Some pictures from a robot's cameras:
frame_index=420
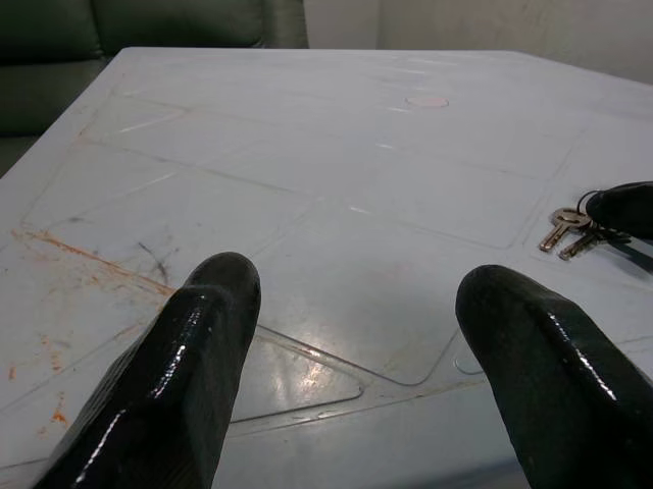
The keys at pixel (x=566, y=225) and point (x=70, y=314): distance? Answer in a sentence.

My estimate is 262 mm.

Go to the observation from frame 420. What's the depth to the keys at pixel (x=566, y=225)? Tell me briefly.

About 247 mm.

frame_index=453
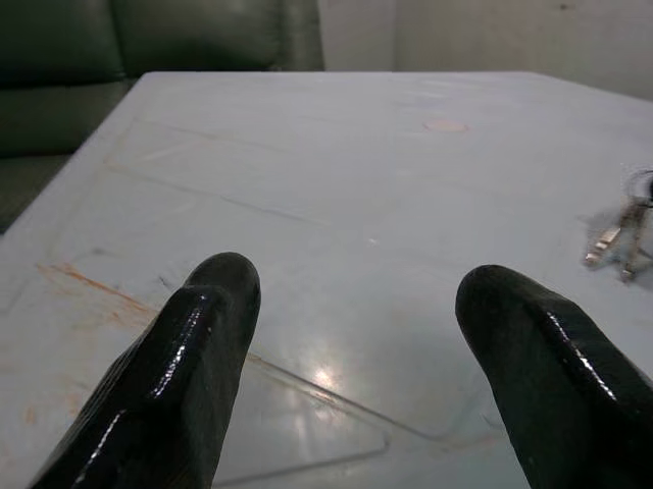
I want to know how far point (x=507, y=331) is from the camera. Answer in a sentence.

Its depth is about 83 mm.

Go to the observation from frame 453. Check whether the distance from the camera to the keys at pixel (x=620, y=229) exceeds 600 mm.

nope

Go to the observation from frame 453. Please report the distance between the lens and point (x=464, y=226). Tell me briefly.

279 mm from the camera.

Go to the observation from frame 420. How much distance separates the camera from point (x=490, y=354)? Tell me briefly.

Somewhere near 90 mm.

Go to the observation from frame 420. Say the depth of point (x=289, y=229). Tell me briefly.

238 mm, roughly.

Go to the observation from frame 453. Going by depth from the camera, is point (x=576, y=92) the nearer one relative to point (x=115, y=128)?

nope

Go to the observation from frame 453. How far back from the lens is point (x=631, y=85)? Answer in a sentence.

It's about 826 mm away.

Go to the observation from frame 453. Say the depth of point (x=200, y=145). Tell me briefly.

419 mm from the camera.

